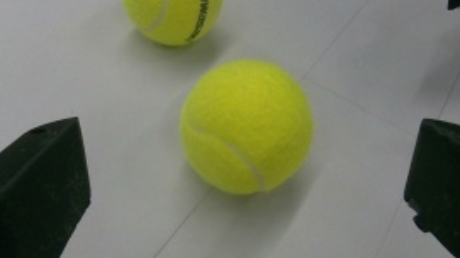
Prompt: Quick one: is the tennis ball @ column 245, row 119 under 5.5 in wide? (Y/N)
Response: Y.

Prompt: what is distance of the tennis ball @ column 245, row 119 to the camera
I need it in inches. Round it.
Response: 6 in, roughly.

